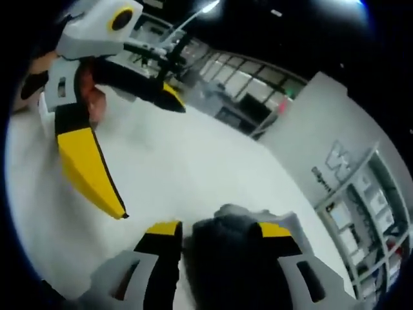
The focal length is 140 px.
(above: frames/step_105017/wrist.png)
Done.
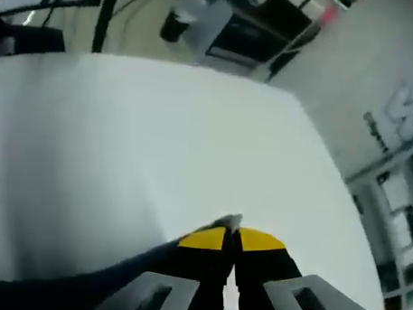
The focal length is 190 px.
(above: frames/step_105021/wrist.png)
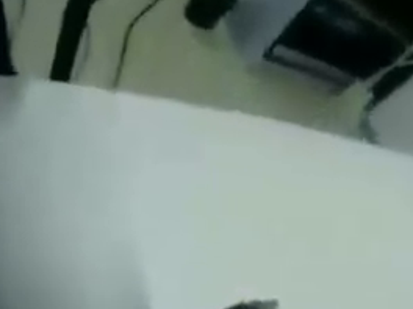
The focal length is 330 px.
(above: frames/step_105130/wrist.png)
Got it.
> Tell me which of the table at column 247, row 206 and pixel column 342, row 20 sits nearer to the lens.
the table at column 247, row 206
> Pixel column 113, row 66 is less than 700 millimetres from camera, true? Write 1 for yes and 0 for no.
0
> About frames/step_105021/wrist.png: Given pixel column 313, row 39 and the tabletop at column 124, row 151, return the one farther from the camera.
pixel column 313, row 39
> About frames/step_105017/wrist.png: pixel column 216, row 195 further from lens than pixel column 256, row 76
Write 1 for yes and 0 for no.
0
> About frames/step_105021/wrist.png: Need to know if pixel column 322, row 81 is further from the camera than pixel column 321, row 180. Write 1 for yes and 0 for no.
1
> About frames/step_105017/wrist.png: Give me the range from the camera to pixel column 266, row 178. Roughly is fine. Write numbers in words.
four hundred twenty-three millimetres
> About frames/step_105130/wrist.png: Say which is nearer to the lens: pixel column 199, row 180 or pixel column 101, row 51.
pixel column 199, row 180
